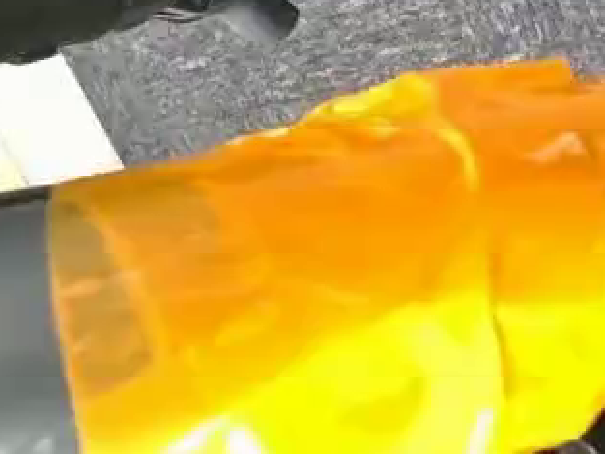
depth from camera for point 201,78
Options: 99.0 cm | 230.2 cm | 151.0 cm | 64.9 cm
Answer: 99.0 cm
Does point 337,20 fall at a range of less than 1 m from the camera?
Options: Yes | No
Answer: Yes
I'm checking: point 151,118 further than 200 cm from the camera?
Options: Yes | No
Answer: No
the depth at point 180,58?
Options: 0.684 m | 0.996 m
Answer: 0.996 m
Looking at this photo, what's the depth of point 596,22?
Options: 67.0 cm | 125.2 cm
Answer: 67.0 cm
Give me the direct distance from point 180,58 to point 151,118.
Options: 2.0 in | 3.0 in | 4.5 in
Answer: 4.5 in
